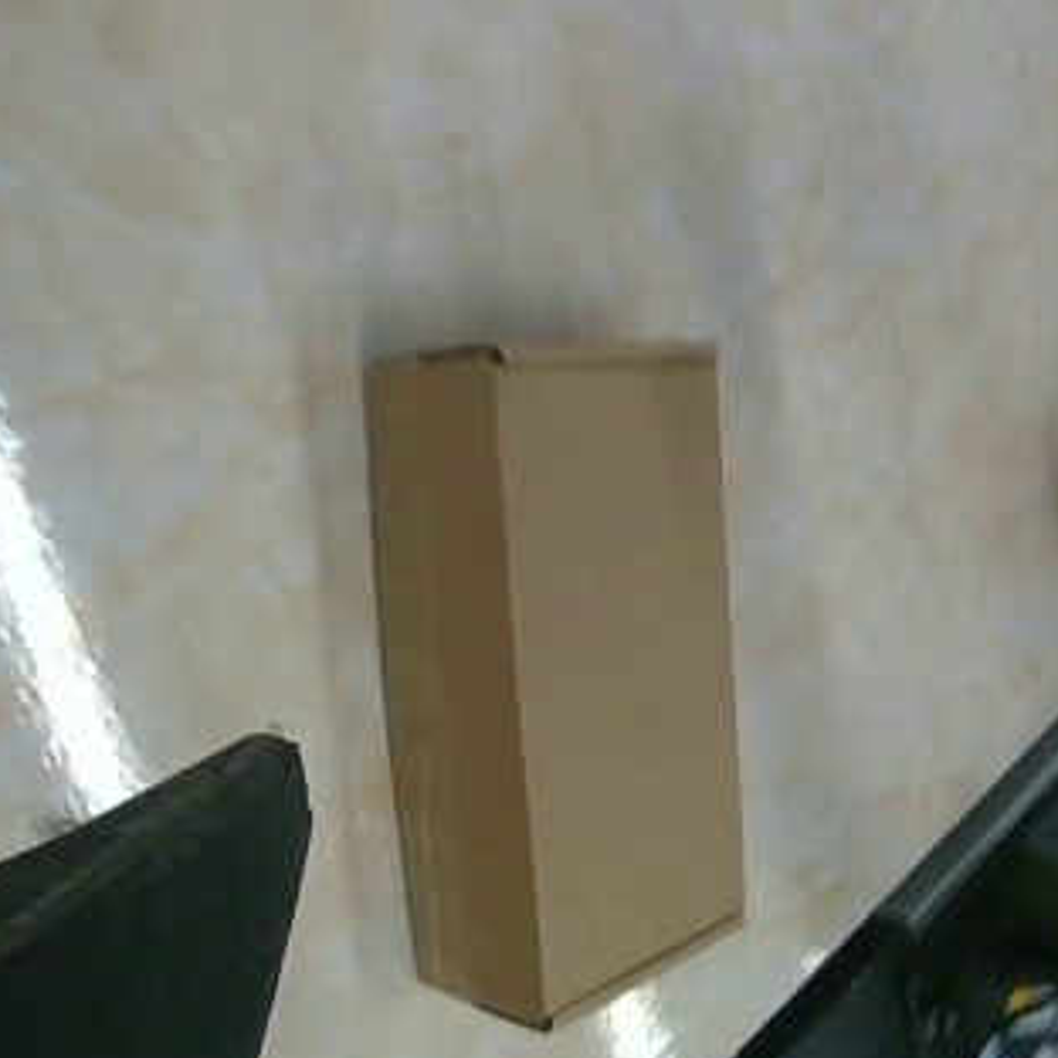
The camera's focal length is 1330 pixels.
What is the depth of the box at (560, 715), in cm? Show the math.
Actual size ~ 17.7 cm
Edge pixels: (539, 351), (577, 1008)
Apparent size = sqrt((577 - 539)**2 + (1008 - 351)**2) = 658 px
Distance from the camera = focal length * actual size / apparent size = 1330 * 17.7 / 658 = 35.8 cm
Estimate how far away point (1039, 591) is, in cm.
69.4
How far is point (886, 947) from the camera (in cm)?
58.2
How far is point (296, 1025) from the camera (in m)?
0.355
